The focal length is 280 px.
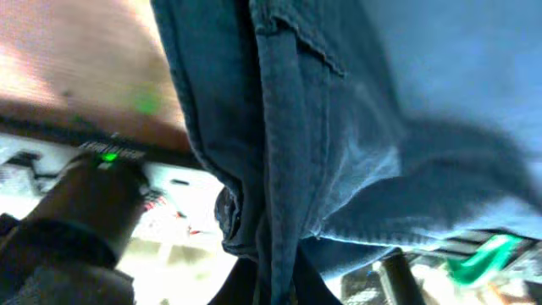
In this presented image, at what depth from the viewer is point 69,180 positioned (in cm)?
20.3

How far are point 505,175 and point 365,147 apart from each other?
0.141 m

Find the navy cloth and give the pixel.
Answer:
[340, 127]

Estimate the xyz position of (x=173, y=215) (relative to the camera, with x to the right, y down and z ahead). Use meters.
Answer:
(-0.083, 0.052, 0.227)

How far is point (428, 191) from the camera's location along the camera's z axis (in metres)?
0.229

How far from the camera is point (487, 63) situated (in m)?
0.187

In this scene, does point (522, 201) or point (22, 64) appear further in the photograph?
point (522, 201)

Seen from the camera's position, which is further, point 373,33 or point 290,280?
point 373,33

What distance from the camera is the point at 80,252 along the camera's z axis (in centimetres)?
16.7

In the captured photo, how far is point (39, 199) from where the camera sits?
0.213 m

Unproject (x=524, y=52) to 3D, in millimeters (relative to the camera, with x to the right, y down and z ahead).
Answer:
(168, -68, 182)

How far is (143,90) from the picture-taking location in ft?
0.660

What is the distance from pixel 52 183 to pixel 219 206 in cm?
12.7

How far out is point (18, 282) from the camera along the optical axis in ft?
0.407

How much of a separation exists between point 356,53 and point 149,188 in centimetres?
17.9

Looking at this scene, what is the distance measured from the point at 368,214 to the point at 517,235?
0.171m

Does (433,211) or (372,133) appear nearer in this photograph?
(372,133)

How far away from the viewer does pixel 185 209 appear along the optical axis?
224 mm
